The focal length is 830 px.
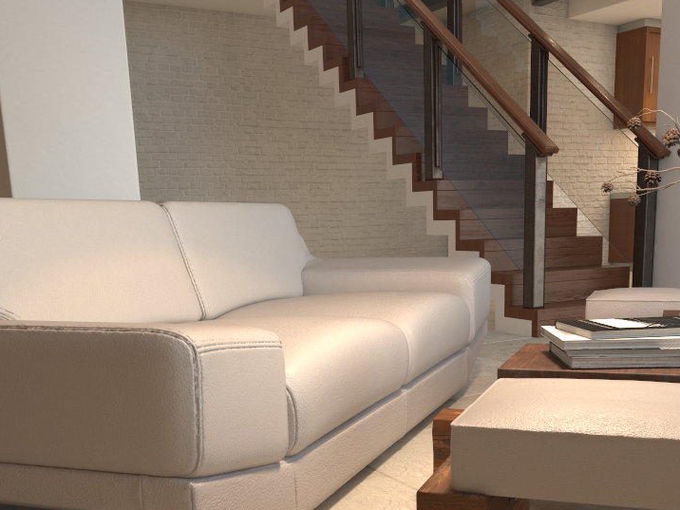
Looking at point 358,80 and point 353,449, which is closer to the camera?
point 353,449

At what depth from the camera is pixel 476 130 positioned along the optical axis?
5235 millimetres

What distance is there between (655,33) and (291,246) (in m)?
7.97

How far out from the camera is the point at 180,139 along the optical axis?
9385 mm

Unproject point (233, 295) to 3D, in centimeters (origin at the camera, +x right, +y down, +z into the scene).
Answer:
(-36, 14, 283)

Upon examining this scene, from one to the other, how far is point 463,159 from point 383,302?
9.52ft

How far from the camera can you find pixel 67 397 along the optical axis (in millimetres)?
1419

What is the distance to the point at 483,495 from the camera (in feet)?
3.61

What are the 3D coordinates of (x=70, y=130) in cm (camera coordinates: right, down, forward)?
(-96, -43, 317)

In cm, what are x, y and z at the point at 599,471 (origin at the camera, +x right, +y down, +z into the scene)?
(34, 28, 104)

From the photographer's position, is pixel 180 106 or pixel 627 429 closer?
pixel 627 429

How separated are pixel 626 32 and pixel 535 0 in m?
1.28

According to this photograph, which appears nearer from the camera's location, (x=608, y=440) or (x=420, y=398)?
(x=608, y=440)

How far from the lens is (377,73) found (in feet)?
20.5

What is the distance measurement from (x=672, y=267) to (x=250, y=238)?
122 inches

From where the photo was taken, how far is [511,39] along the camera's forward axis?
20.7 ft

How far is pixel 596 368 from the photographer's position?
1.60m

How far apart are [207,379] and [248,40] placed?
874 cm

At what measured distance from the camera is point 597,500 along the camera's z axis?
1.05m

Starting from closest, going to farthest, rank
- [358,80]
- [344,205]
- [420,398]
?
[420,398], [358,80], [344,205]

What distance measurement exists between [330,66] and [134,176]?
3721 mm

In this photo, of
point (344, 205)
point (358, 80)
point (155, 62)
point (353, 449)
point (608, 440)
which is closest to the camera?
point (608, 440)

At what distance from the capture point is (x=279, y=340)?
1657 millimetres
